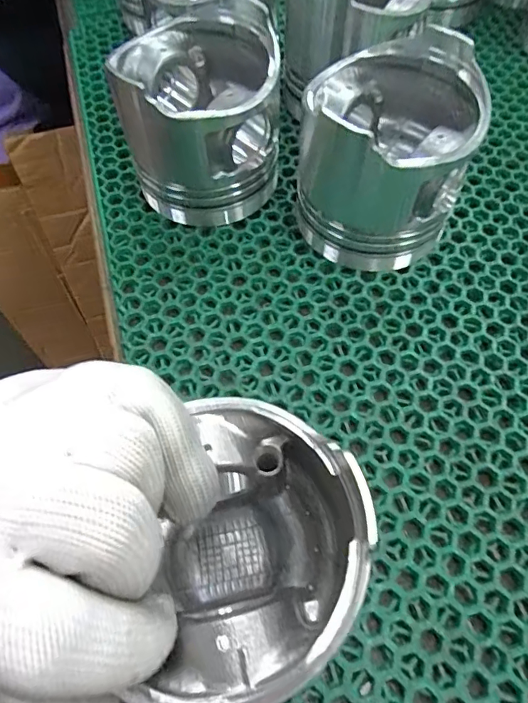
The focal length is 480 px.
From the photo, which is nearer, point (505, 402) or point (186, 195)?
point (505, 402)

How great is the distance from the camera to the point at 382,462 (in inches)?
8.98

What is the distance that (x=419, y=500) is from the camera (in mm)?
219

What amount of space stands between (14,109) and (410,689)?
2.512 ft

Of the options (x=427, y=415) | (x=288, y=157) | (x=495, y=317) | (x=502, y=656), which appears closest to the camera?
(x=502, y=656)

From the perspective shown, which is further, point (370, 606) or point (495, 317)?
point (495, 317)

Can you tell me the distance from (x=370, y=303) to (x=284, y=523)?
0.135 meters

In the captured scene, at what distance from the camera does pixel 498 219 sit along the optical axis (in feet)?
0.976

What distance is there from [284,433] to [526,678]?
0.138 metres

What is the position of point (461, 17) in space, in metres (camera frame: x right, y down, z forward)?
(0.163, -0.275, 0.393)

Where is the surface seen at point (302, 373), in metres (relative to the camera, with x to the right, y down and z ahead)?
(0.020, 0.011, 0.252)

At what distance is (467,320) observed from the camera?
26.3 cm

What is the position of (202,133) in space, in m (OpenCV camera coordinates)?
(-0.031, -0.110, 0.241)

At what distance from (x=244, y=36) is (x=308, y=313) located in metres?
0.164

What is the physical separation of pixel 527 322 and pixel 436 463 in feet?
0.321

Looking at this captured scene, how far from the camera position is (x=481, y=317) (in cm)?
26.3

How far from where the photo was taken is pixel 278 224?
0.300 m

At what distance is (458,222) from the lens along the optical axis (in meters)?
0.296

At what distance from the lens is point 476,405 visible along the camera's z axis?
0.239 metres

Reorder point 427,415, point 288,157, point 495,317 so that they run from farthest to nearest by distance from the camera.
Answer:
point 288,157 > point 495,317 > point 427,415

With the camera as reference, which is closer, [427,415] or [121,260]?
[427,415]

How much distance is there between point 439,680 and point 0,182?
64.5 centimetres

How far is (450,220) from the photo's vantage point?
29.6 centimetres
